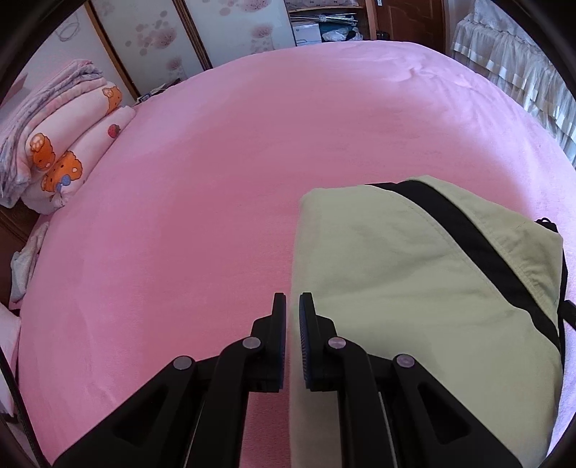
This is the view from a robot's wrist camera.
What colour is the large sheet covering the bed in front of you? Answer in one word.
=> Pink
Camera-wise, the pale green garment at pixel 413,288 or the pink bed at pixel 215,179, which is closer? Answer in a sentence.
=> Comparing the pale green garment at pixel 413,288 with the pink bed at pixel 215,179, the nearer to the camera is the pale green garment.
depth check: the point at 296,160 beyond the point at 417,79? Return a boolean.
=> false
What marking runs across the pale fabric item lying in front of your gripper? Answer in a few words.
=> A wide black stripe
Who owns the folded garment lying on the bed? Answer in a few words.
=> Can't tell from the photo
